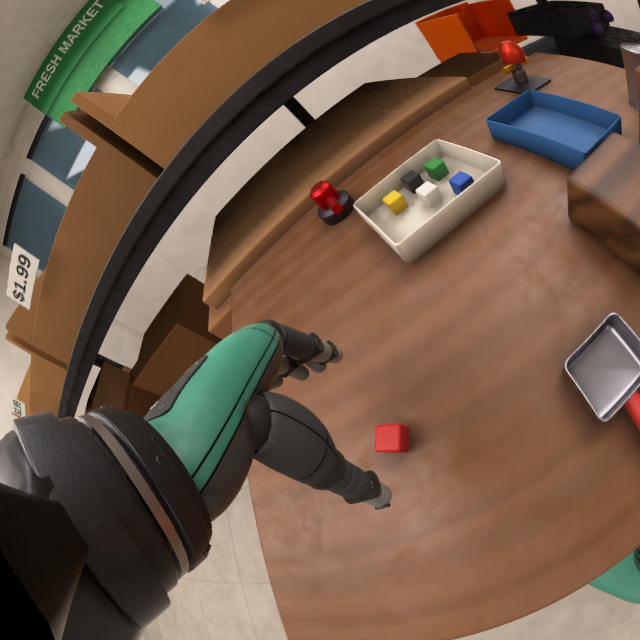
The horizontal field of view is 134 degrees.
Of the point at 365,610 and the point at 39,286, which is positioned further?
the point at 39,286

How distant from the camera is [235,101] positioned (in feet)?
1.233

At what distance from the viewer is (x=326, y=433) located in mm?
107

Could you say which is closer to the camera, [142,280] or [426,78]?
[426,78]

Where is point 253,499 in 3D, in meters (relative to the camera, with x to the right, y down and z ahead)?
(-0.087, 0.235, 0.297)

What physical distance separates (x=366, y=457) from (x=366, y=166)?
518mm

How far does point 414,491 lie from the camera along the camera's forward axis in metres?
0.194

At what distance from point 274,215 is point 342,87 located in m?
3.290

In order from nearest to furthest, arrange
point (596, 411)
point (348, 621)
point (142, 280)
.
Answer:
point (596, 411) → point (348, 621) → point (142, 280)

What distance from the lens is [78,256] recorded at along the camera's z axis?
0.594 metres

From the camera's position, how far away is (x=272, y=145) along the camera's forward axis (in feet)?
9.435

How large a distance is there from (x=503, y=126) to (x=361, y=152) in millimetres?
302

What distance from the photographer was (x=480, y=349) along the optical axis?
21.6cm

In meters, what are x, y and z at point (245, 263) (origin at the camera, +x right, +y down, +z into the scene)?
(-0.172, -0.130, 0.604)

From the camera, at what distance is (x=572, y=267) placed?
17.7 cm

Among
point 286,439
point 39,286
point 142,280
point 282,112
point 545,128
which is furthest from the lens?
point 142,280

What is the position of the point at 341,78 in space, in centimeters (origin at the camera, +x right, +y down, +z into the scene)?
(26.4, -296.6, 242.4)

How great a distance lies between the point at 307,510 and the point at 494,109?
69.3 cm

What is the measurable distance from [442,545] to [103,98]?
109.3 cm

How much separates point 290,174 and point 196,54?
1.391ft

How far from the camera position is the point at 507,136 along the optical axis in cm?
26.6

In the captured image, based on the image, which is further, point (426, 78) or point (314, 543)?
point (426, 78)

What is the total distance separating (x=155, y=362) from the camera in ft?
4.169
